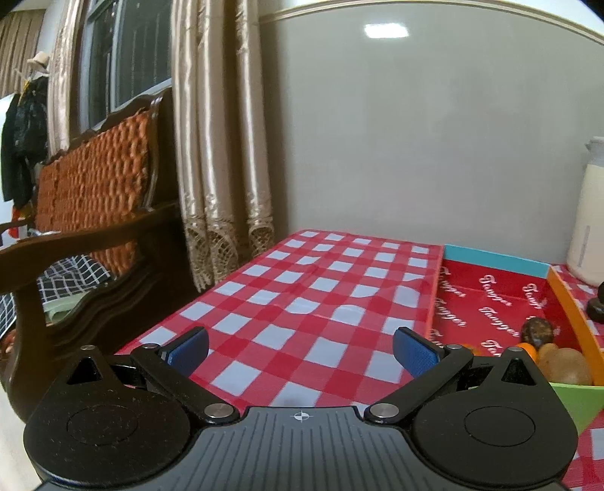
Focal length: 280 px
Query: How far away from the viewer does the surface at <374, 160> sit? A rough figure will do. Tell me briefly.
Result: The surface at <374, 160> lies at roughly 55 cm from the camera.
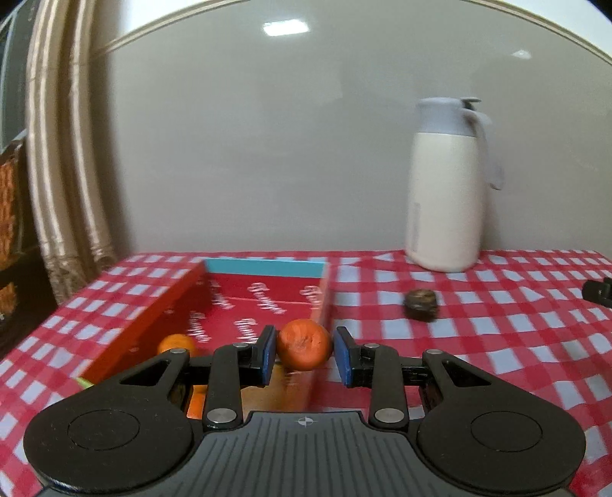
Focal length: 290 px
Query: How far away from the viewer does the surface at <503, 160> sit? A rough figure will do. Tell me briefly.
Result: The surface at <503, 160> lies at roughly 44 cm from the camera.
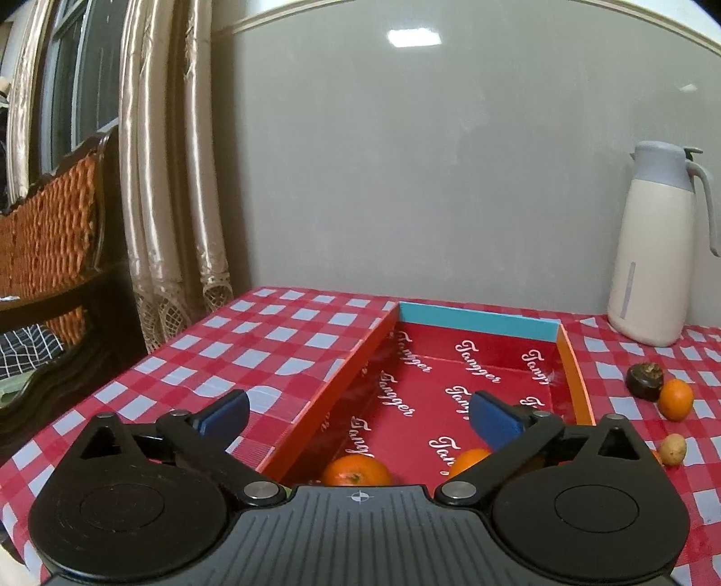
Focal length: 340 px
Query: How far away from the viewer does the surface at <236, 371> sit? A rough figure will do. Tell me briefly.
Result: The surface at <236, 371> lies at roughly 33 cm from the camera.
